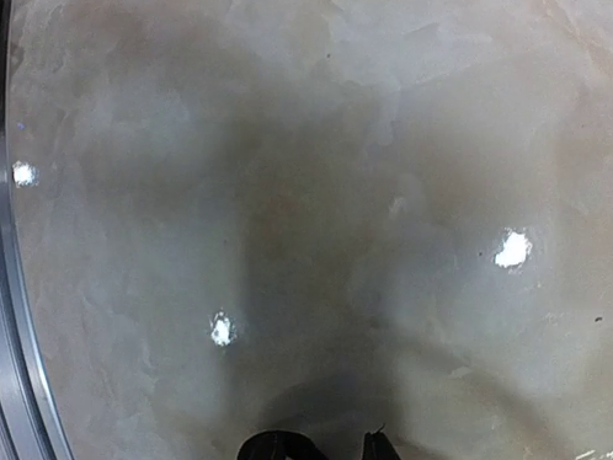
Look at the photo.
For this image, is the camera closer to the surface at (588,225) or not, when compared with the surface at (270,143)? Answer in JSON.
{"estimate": true}

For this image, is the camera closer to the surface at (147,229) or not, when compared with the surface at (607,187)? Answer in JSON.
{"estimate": false}

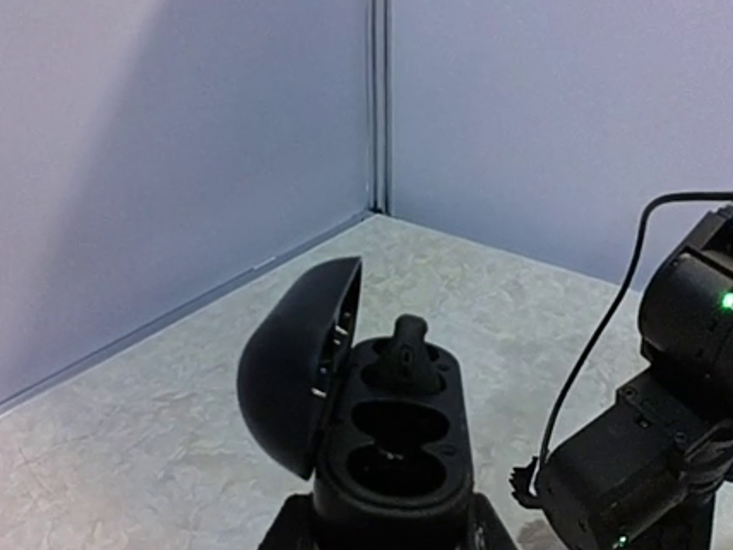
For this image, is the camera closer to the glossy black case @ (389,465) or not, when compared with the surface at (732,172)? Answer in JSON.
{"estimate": true}

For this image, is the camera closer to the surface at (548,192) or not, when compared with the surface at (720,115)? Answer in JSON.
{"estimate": false}

